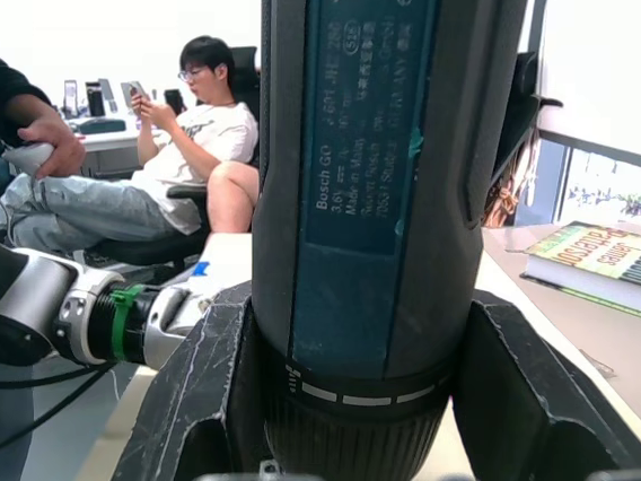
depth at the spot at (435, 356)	7.1cm
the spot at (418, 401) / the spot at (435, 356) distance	0.9cm
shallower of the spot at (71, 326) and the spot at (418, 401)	the spot at (418, 401)
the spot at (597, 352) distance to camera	39.6cm
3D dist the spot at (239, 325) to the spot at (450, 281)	3.3cm
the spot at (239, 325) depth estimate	7.0cm
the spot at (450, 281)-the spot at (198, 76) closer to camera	the spot at (450, 281)
